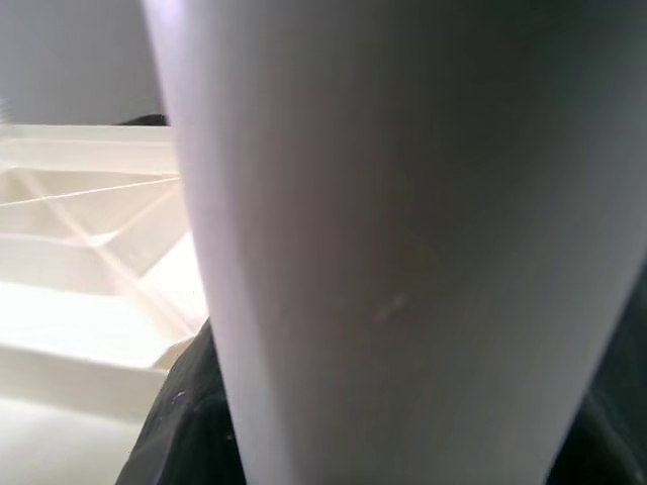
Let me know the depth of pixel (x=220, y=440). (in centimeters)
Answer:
~6.2 cm
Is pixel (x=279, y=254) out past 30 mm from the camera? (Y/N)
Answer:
Y
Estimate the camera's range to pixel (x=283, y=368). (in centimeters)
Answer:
~5.9 cm
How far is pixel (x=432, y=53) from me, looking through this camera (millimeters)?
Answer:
~42 mm
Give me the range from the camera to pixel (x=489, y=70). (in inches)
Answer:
~1.7 in
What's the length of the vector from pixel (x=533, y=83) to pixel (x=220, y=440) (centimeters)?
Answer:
~6.3 cm
